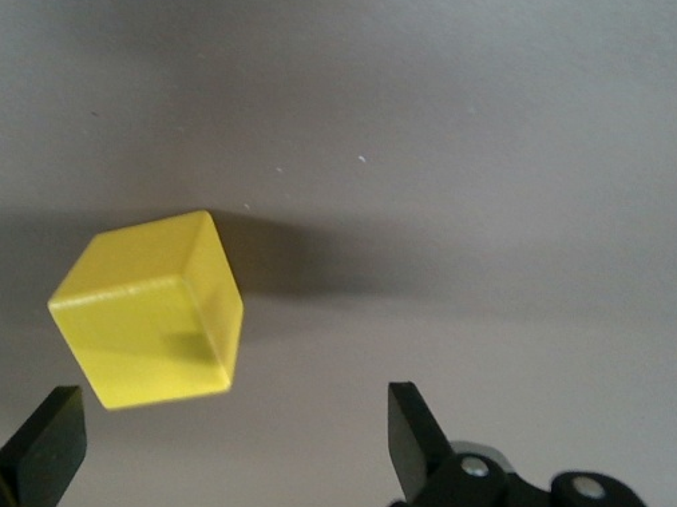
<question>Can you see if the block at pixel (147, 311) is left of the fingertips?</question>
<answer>Yes</answer>
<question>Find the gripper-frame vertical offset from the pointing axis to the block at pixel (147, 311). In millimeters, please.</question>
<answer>24 up</answer>
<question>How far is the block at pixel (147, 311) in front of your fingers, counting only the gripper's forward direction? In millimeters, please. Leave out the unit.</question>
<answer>12</answer>
